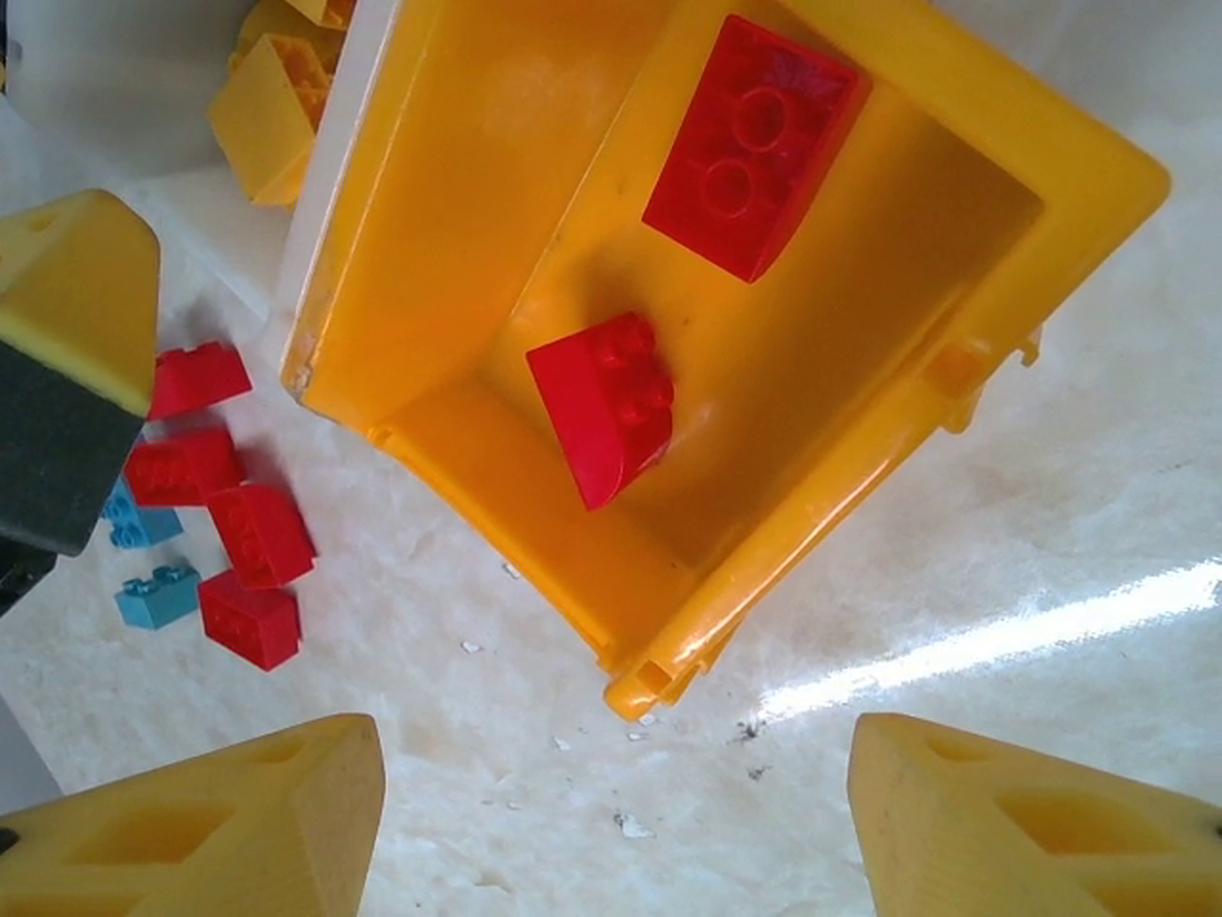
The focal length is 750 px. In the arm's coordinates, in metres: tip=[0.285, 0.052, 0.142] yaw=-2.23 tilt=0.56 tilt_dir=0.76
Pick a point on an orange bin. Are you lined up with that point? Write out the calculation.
Orange bin: at (459, 172)
Where the gripper would land: (772, 567)
Offset right in the picture: about -0.083 m
Offset up in the picture: about 0.068 m
Picture right, in the arm's axes = (cos(yaw), sin(yaw)) = (cos(-2.23), sin(-2.23)) = (-0.612, -0.790)
Picture up, in the arm's axes = (-sin(yaw), cos(yaw)) = (0.790, -0.612)
Move = offset right * picture right + offset up * picture up = -0.083 * (-0.612, -0.790) + 0.068 * (0.790, -0.612) = (0.105, 0.024) m
New position = tip + move = (0.285, 0.052) + (0.105, 0.024) = (0.390, 0.076) m
Length of the move = sqrt(0.105^2 + 0.024^2) = 0.108 m
Lined up (within 0.02 m)? 0.108 >= 0.02, so no
